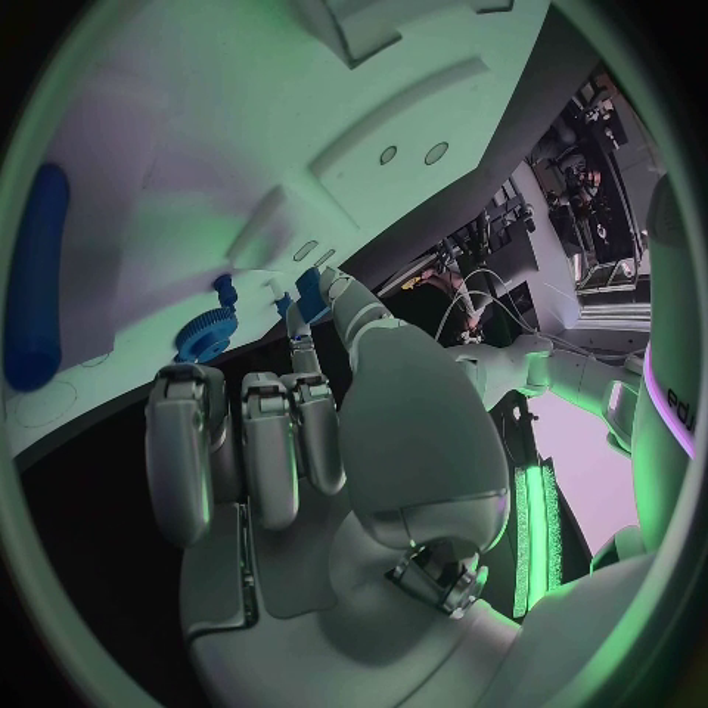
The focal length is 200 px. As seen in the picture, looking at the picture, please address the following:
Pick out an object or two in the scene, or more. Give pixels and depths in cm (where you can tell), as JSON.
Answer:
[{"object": "gear", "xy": [205, 329], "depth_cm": 13.9}, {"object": "board", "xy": [146, 193]}, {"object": "blue peg", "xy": [224, 288], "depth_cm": 11.9}]

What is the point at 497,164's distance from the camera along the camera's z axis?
19.9cm

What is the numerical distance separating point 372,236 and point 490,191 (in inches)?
12.25

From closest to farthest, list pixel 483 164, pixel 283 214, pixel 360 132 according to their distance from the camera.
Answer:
1. pixel 360 132
2. pixel 283 214
3. pixel 483 164

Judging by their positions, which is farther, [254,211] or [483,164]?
[483,164]

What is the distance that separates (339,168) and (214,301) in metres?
0.121

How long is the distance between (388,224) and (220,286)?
0.608ft

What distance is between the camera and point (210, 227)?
76 millimetres

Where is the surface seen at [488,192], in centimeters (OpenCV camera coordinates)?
(28.7, -26.6, 29.4)

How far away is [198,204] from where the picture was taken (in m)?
0.060

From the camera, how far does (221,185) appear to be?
61 mm

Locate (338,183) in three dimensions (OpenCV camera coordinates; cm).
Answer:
(-0.6, -7.9, 9.8)

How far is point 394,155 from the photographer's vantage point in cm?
9.6

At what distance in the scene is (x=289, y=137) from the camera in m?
0.063

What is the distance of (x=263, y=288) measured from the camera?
6.99 inches

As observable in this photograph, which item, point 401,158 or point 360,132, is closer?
point 360,132

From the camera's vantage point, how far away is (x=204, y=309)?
133 mm

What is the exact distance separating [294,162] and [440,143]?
0.103 meters
